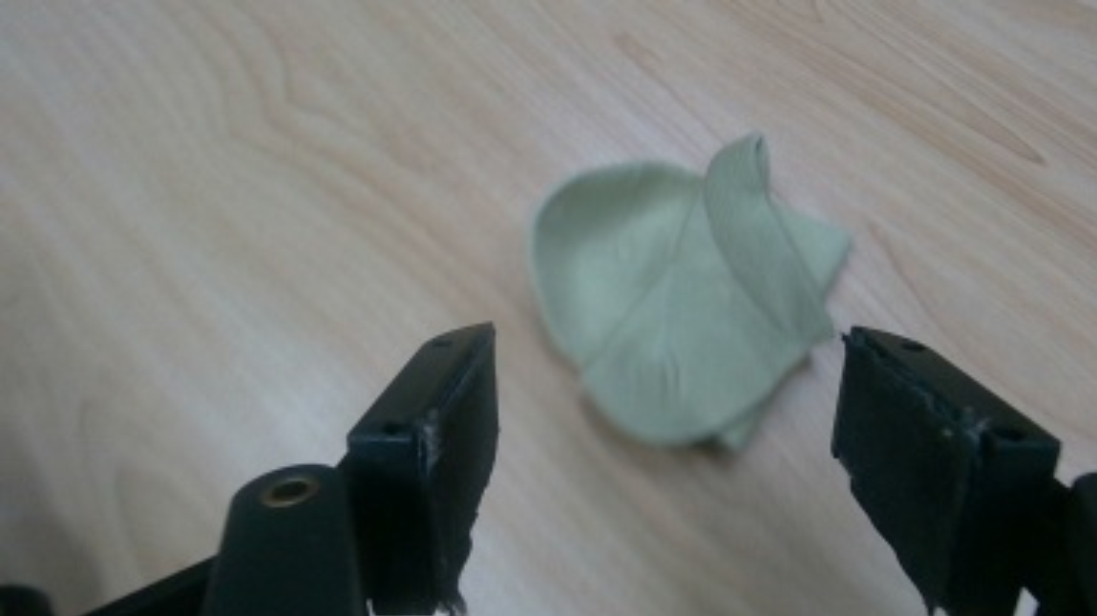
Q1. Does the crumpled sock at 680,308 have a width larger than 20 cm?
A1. no

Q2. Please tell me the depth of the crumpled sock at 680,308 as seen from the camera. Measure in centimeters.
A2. ~18.8 cm

